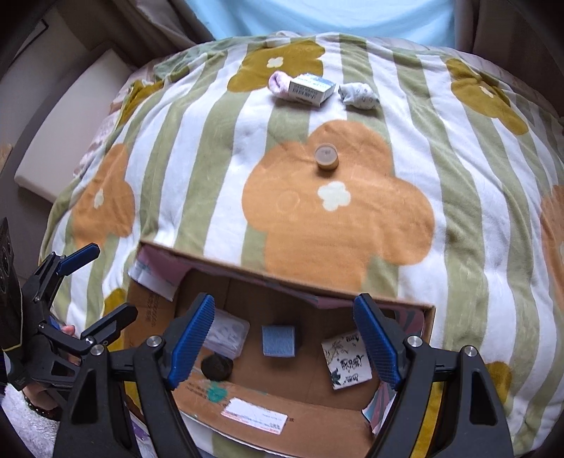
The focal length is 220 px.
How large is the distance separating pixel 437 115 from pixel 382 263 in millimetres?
337

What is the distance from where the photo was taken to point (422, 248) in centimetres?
23.1

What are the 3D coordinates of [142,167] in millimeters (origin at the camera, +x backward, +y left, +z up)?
(-382, 304, 162)

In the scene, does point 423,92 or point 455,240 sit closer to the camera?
point 455,240

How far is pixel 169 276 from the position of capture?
0.269 meters

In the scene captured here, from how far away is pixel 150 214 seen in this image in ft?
1.232

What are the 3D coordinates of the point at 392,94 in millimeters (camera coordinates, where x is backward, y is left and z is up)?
(-325, -226, 300)

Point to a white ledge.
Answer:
(67,119)

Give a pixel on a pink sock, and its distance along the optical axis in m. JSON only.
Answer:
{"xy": [278, 82], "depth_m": 0.337}

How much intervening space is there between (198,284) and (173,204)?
17.4 centimetres

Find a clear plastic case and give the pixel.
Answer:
(229, 333)

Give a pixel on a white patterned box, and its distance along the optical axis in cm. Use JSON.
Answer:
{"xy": [347, 359], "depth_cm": 20.5}

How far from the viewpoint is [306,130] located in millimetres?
325

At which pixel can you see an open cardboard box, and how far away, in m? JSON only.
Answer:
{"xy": [267, 423], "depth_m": 0.166}

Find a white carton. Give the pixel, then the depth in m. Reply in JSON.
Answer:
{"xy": [312, 88], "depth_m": 0.304}

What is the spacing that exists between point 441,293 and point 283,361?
211 millimetres

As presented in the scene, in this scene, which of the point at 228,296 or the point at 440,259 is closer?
the point at 440,259

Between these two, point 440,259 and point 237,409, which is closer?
point 237,409

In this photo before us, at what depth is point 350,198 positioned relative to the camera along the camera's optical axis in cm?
27.5

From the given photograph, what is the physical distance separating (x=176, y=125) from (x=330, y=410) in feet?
1.871

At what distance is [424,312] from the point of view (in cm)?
14.3

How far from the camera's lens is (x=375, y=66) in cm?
35.2

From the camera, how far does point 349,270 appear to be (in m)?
0.251
